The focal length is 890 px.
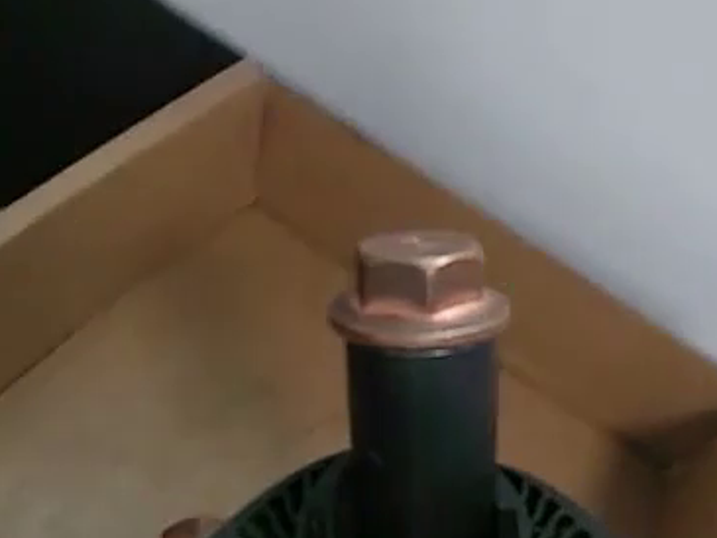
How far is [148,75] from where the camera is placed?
0.361 m

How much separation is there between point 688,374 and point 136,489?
0.164 meters

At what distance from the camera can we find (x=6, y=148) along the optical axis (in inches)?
12.40

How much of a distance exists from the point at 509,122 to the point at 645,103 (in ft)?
0.158

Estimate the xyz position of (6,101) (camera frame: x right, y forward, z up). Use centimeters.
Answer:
(-12.2, 33.1, 5.8)

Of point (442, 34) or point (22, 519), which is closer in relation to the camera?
point (22, 519)

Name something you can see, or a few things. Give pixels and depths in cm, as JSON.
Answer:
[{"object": "cardboard box", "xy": [57, 211], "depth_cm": 24.3}]

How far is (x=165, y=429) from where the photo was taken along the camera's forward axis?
25.5 cm

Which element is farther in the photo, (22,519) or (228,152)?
(228,152)

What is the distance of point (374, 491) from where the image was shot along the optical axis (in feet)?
0.387

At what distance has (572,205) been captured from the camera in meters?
0.309

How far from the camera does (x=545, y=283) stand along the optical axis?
0.907ft

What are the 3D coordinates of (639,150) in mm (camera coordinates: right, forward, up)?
(91, 285, 39)

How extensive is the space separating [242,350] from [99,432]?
0.052 meters

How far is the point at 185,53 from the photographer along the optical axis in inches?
14.81

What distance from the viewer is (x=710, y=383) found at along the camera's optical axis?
264 millimetres
